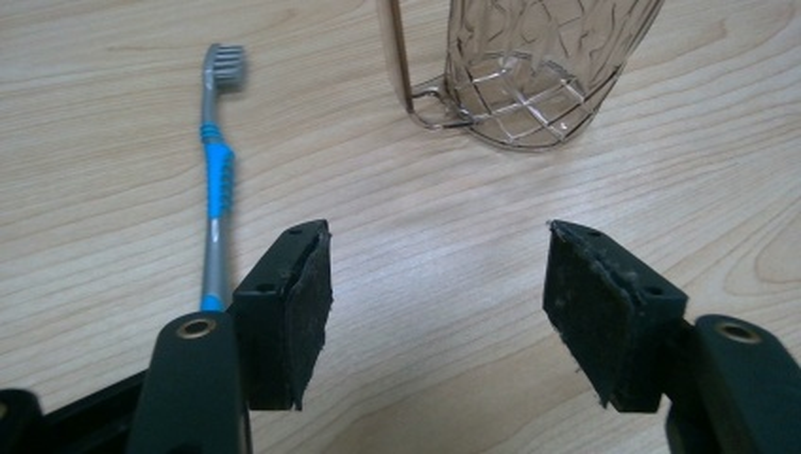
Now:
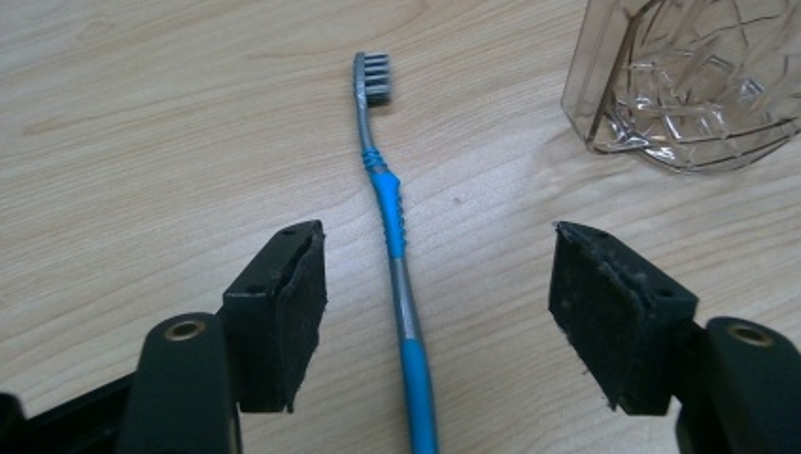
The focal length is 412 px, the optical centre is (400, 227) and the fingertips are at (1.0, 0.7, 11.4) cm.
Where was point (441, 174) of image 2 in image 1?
[281, 151]
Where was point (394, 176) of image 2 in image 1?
[227, 147]
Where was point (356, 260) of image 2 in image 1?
[180, 228]
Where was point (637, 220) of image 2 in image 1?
[467, 189]
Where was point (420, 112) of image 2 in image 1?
[271, 98]
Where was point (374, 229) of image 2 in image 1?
[204, 199]
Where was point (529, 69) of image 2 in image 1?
[380, 65]
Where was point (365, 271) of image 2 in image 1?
[188, 238]
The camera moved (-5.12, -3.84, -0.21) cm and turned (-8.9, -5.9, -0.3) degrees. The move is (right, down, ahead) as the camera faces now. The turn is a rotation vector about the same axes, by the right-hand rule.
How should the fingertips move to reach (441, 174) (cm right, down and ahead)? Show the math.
Same point in image 1: (281, 151)
Lens distortion: small
Without the rotation = (281, 151) rotated by (8.9, 5.9, 0.3) degrees = (322, 84)
Parallax in x = 322 − 441 = -119 px
Pixels from centre = 322 − 400 = -78 px
Depth = (focal length × move right − pixels from centre × move ahead) / parallax = (412 × (-5.12) − (-78) × (-0.21)) / (-119) = (-2109.44 − 16.38) / (-119) = -2125.82 / (-119) = 17.9 cm
Right of the camera = (x − centre x) × depth / focal length = (441 − 400) × 17.9 / 412 = 1.8 cm
Down from the camera = (y − centre y) × depth / focal length = (174 − 227) × 17.9 / 412 = -2.3 cm
From the fingertips = (right, down, depth) − fingertips = (1.8, -2.3, 17.9) − (1.0, 0.7, 11.4) = (0.8, -3.0, 6.5) cm
If I closed now, would that point be between the fingertips? no
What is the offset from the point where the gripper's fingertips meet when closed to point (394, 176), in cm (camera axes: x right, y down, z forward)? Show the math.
Same point in image 1: (227, 147)
Lens distortion: small
Without the rotation = (227, 147) rotated by (8.9, 5.9, 0.3) degrees = (269, 82)
Parallax in x = 269 − 394 = -125 px
Pixels from centre = 269 − 400 = -131 px
Depth = (focal length × move right − pixels from centre × move ahead) / parallax = (412 × (-5.12) − (-131) × (-0.21)) / (-125) = (-2109.44 − 27.51) / (-125) = -2136.95 / (-125) = 17.1 cm
Right of the camera = (x − centre x) × depth / focal length = (394 − 400) × 17.1 / 412 = -0.2 cm
Down from the camera = (y − centre y) × depth / focal length = (176 − 227) × 17.1 / 412 = -2.1 cm
From the fingertips = (right, down, depth) − fingertips = (-0.2, -2.1, 17.1) − (1.0, 0.7, 11.4) = (-1.2, -2.8, 5.7) cm
If I closed now, would that point be between the fingertips? no
